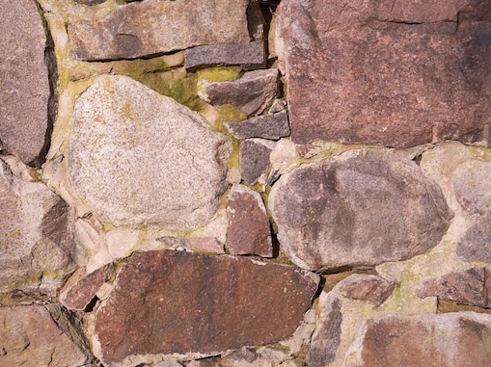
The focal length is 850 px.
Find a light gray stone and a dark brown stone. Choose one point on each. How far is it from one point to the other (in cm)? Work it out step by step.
Light gray stone: pixel (165, 25), depth ~ 134.6 cm
Dark brown stone: pixel (199, 304), depth ~ 139.7 cm
Offset across the image ~ 45.2 cm
Depth offset = 139.7 - 134.6 = 5.1 cm
Distance = sqrt(offset across the image**2 + depth offset**2) = sqrt(45.2**2 + 5.1**2) = 45.5 cm
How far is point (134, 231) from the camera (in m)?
1.403
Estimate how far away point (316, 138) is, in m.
1.365
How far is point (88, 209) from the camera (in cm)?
140.2
